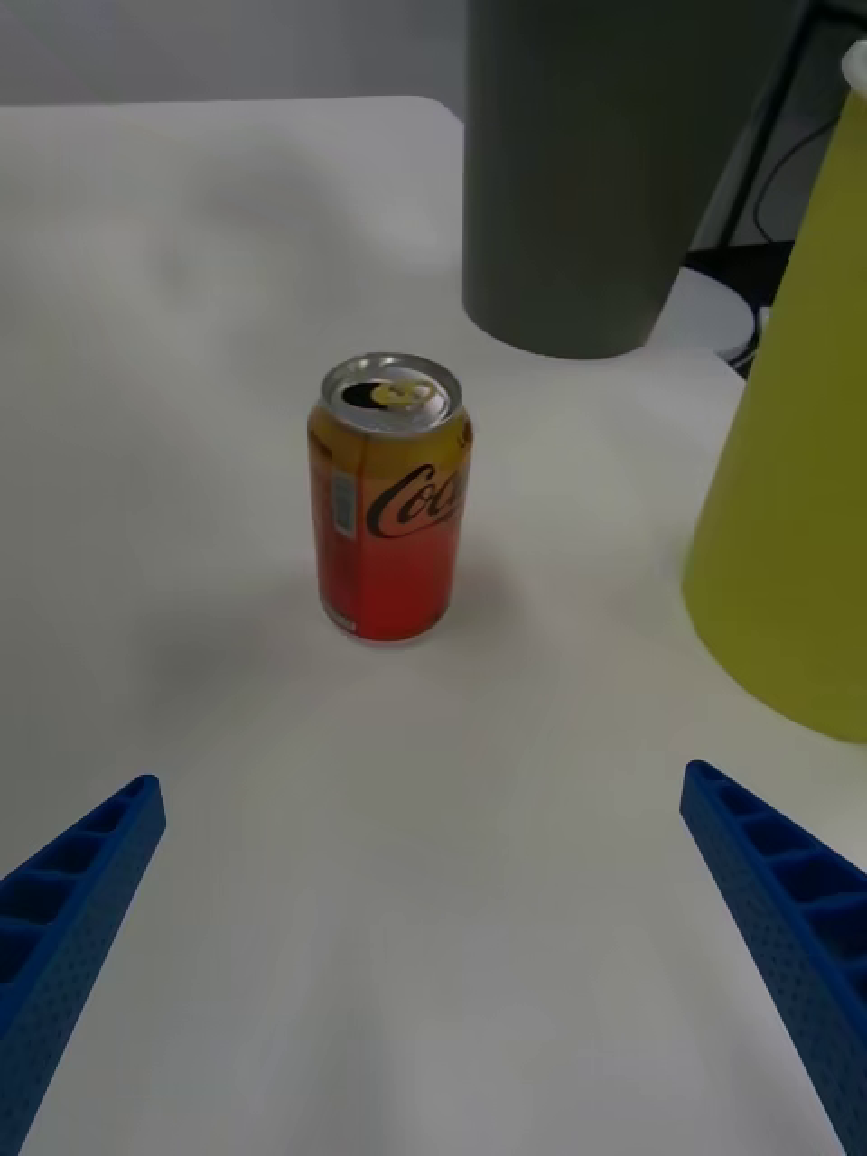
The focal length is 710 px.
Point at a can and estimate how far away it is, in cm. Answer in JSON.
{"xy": [389, 459], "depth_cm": 25.7}
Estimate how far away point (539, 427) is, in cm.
47.4
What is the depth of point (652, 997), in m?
0.25
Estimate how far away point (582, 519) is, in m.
0.41
